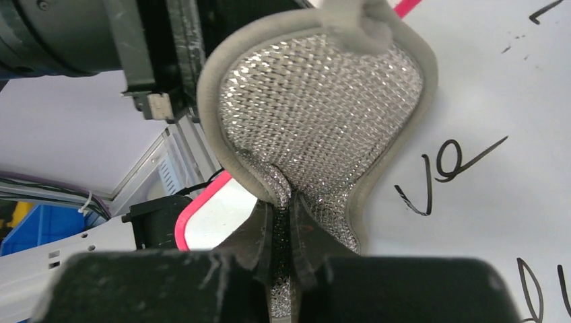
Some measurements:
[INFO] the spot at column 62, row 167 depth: 53.8 cm
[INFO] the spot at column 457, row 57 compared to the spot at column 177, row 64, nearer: the spot at column 177, row 64
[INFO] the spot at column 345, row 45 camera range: 10.1 cm
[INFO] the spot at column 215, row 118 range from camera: 10.9 cm
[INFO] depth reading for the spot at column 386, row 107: 11.6 cm
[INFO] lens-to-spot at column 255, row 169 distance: 12.0 cm
